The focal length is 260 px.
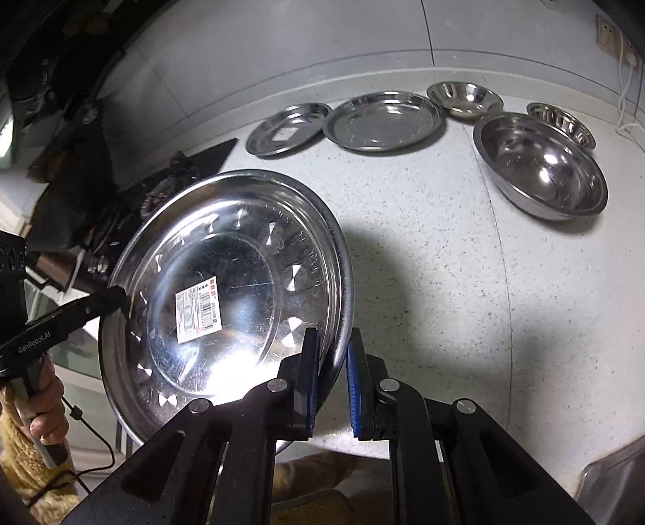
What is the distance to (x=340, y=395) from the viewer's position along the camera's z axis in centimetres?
18.1

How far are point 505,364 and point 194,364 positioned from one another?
226 mm

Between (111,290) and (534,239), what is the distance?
15.14 inches

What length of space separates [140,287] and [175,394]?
100mm

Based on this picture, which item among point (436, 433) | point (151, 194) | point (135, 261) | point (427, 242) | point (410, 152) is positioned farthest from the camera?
point (151, 194)

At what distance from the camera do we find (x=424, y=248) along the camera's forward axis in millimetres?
222

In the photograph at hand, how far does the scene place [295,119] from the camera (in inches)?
17.20

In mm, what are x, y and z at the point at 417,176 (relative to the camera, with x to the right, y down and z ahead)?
(110, -101, 269)

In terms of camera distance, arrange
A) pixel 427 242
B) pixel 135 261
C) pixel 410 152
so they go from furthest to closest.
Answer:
pixel 410 152, pixel 427 242, pixel 135 261

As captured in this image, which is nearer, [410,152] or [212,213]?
[212,213]

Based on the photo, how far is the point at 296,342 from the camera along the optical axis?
0.422 feet

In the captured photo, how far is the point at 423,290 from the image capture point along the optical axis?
0.20 metres

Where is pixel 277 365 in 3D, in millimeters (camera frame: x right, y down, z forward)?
(-25, 55, 127)

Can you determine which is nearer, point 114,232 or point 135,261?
point 135,261

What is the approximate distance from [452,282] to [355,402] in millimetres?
164

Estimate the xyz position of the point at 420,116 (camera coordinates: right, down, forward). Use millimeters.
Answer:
(148, -224, 323)

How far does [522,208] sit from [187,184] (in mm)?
535

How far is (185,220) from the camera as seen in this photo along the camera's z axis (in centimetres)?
19.4

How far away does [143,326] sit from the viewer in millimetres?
163

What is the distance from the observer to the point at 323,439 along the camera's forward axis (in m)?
0.17

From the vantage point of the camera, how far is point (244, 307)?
0.15 m

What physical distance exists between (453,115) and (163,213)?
0.40 metres
